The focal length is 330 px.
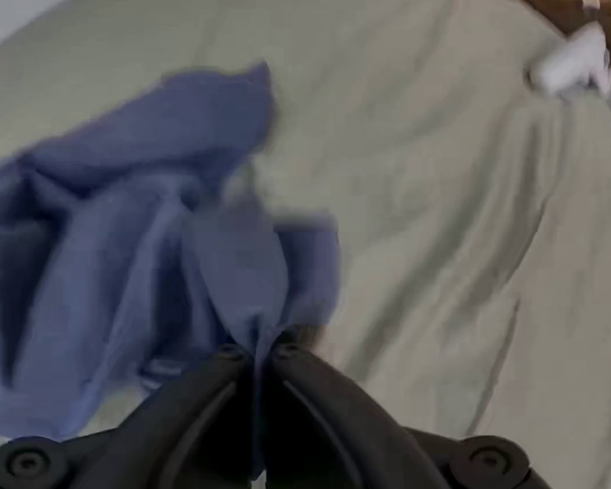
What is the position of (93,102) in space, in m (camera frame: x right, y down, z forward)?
(-0.238, -0.158, 0.293)

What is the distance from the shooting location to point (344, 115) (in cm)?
23.3

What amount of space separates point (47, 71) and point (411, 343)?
0.61 m

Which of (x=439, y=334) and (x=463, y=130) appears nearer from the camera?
(x=439, y=334)

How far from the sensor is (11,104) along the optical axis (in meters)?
0.35

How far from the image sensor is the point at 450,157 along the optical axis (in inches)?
8.20

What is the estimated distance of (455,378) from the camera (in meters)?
0.16

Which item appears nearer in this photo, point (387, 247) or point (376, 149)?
point (387, 247)

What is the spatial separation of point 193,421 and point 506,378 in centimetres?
16.3

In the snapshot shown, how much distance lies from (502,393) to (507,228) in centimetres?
9.7

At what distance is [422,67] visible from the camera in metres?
0.25

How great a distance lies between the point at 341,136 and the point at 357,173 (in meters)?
0.03

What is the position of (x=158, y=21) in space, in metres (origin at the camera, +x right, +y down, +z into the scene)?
(-0.202, -0.314, 0.356)

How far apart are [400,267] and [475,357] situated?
66mm

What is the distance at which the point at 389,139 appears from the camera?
220 mm

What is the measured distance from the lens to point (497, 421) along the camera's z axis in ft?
0.47

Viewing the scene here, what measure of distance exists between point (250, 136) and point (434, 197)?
13.6 cm

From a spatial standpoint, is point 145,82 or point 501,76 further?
point 145,82

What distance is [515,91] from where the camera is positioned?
0.23 m

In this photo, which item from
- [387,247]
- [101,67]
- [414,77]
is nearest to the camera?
[387,247]

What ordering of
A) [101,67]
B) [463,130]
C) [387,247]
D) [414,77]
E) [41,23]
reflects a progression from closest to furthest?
[387,247] → [463,130] → [414,77] → [101,67] → [41,23]

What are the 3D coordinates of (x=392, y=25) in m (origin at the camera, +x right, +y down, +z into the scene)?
(0.097, -0.216, 0.277)

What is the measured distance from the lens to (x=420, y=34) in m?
0.27
